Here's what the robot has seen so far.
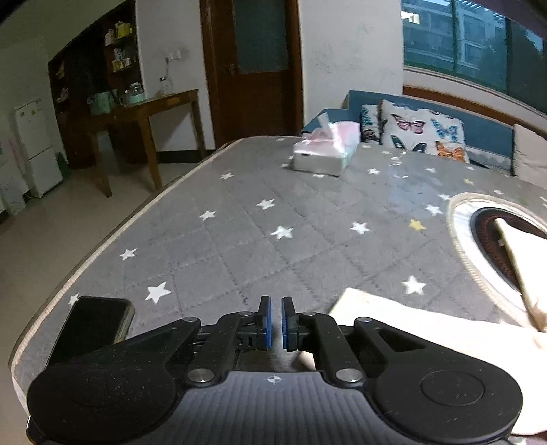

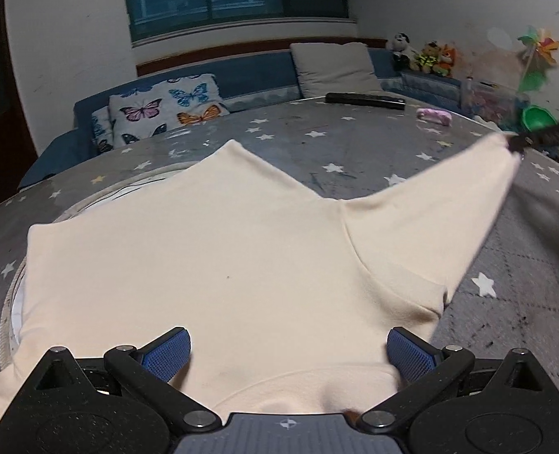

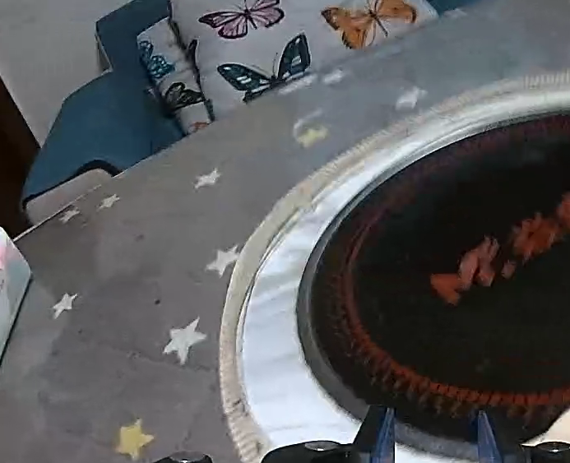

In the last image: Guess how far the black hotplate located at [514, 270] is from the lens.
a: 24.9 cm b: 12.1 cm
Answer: a
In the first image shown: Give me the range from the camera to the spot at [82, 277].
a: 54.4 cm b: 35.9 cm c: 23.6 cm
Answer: c
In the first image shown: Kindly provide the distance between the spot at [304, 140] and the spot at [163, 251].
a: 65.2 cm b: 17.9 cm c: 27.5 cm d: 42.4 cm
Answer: c
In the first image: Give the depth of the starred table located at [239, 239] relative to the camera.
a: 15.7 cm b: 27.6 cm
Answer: b
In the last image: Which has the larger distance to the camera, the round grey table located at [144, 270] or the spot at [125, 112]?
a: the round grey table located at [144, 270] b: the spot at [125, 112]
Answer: b
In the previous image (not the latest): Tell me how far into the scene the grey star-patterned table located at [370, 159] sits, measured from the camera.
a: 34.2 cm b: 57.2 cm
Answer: a
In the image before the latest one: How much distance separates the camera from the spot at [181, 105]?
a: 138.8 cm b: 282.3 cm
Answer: a
